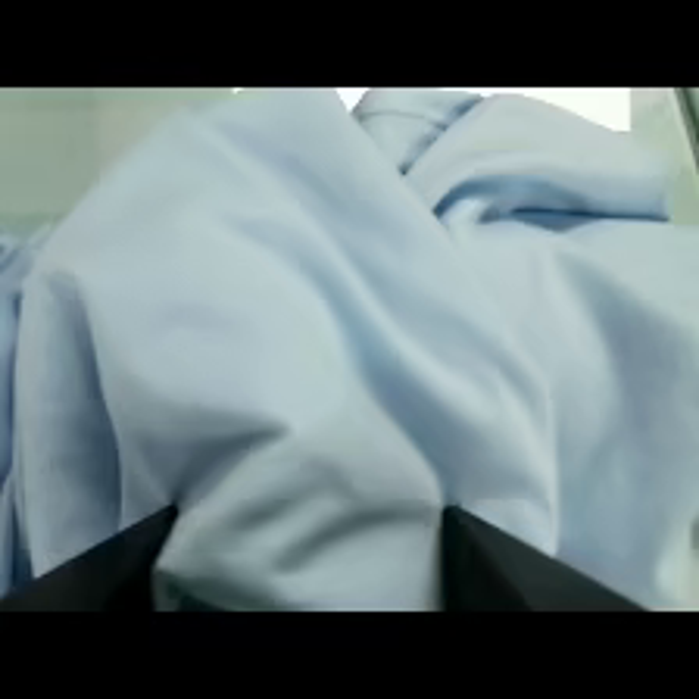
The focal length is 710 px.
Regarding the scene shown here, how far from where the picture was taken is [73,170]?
9.91 inches

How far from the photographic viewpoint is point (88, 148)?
0.837ft

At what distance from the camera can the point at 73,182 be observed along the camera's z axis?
25.0 cm
